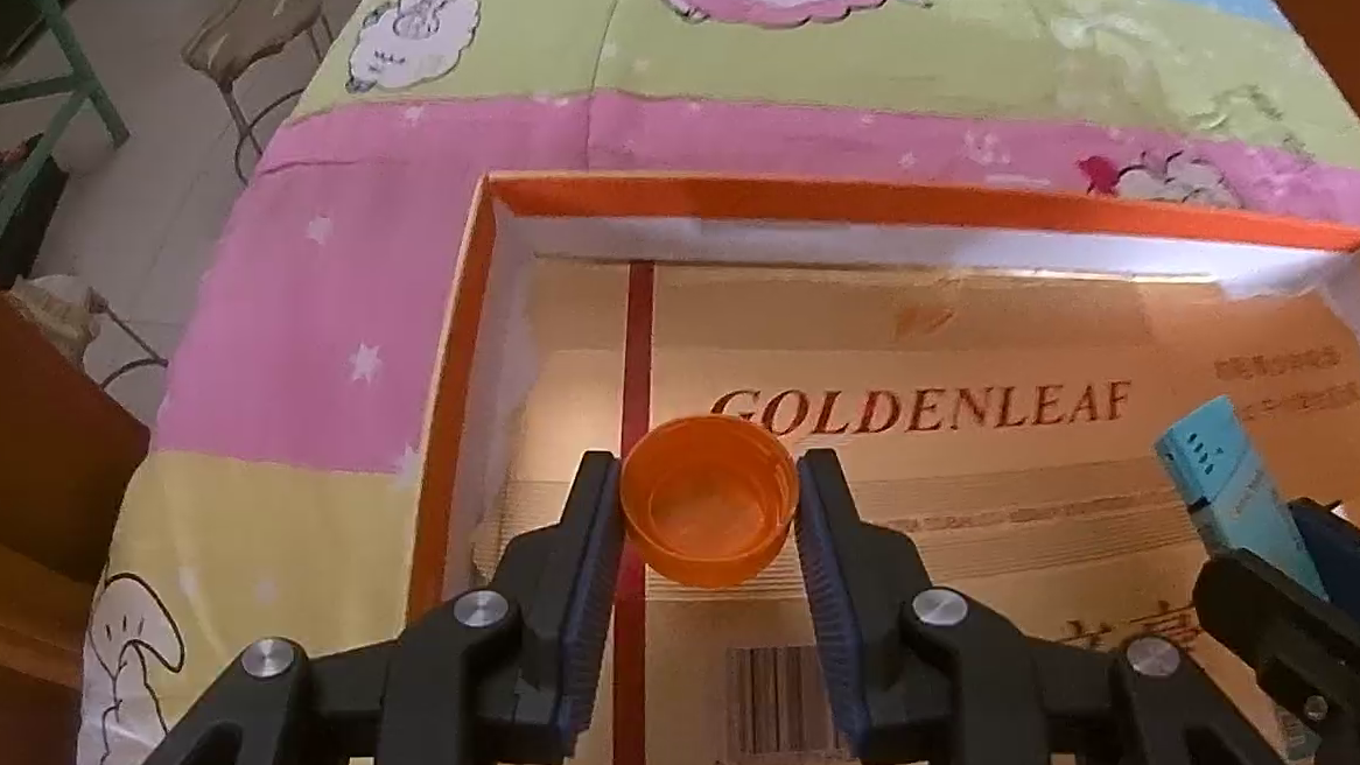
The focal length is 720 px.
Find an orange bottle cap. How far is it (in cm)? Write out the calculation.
Position in the image: (708, 500)
Endpoints: (709, 413), (709, 589)
Size in pixels = 589 − 413 = 176 px
Actual size ≈ 3.1 cm
Depth = focal length × actual size ÷ size in pixels = 720 × 3.1 ÷ 176 = 12.7 cm
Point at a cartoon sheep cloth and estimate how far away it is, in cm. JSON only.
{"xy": [778, 32], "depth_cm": 25.7}
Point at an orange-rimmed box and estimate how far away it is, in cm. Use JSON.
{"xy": [930, 209], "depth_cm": 17.2}
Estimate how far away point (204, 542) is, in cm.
13.1
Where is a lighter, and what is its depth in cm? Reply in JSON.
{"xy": [1227, 481], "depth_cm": 11.3}
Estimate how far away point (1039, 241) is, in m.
0.18
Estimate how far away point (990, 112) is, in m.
0.24
